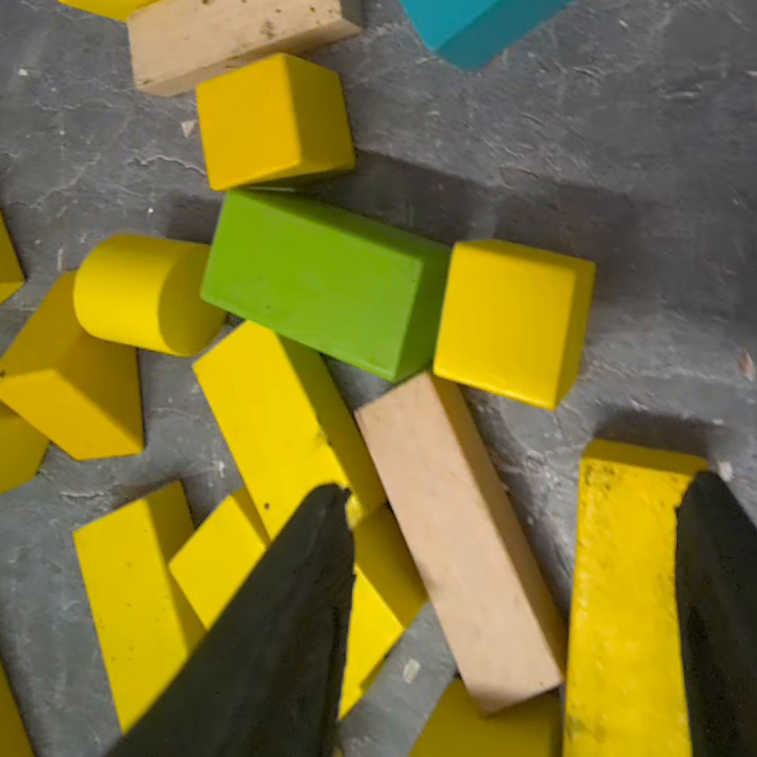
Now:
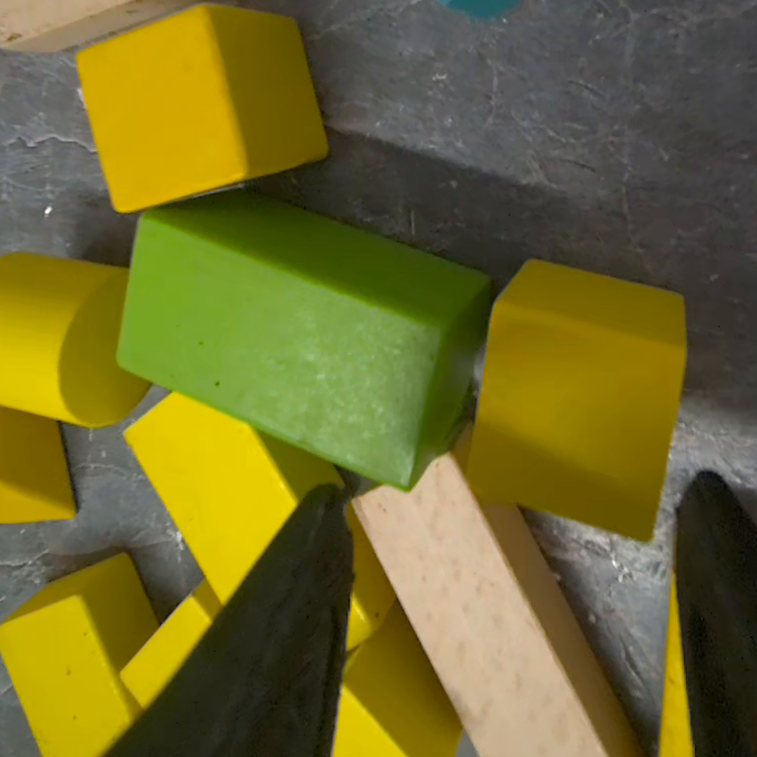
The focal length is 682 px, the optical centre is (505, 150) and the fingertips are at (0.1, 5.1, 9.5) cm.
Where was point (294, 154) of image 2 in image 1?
[333, 160]
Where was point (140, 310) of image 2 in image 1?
[221, 259]
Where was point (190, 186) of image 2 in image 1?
[264, 170]
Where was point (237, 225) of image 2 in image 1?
[291, 204]
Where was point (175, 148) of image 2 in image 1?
[255, 145]
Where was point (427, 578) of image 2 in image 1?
[405, 469]
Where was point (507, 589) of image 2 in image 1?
[463, 478]
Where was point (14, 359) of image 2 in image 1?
[126, 302]
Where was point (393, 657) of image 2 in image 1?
[380, 534]
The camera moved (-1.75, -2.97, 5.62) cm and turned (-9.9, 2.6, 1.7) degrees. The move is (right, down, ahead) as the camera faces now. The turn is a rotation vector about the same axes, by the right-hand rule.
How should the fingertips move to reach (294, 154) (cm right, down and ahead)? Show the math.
Match in image 1: (333, 160)
Lens distortion: small
Corrected for the turn = (333, 160) rotated by (9.9, -2.6, -1.7) degrees = (296, 46)
Disparity in y = 46 − 154 = -108 px
Pixels from centre = 46 − 150 = -104 px
Depth = (focal length × move down − pixels from centre × move ahead) / disparity = (682 × (-2.97) − (-104) × 5.62) / (-108) = (-2025.54 − (-584.48)) / (-108) = -1441.06 / (-108) = 13.3 cm
Right of the camera = (x − centre x) × depth / focal length = (294 − 505) × 13.3 / 682 = -4.1 cm
Down from the camera = (y − centre y) × depth / focal length = (154 − 150) × 13.3 / 682 = 0.1 cm
From the fingertips = (right, down, depth) − fingertips = (-4.1, 0.1, 13.3) − (0.1, 5.1, 9.5) = (-4.2, -5.0, 3.8) cm
Between the fingers? no
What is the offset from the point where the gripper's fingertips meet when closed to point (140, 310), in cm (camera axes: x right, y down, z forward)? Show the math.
Match in image 1: (221, 259)
Lens distortion: small
Corrected for the turn = (221, 259) rotated by (9.9, -2.6, -1.7) degrees = (190, 150)
Disparity in y = 150 − 310 = -160 px
Pixels from centre = 150 − 150 = 0 px
Depth = (focal length × move down − pixels from centre × move ahead) / disparity = (682 × (-2.97) − 0 × 5.62) / (-160) = (-2025.54 − 0) / (-160) = -2025.54 / (-160) = 12.7 cm
Right of the camera ≈ -6.8 cm
Down from the camera ≈ 2.8 cm
From the fingertips = (right, down, depth) − fingertips = (-6.8, 2.8, 12.7) − (0.1, 5.1, 9.5) = (-6.9, -2.3, 3.2) cm
Between the fingers? no
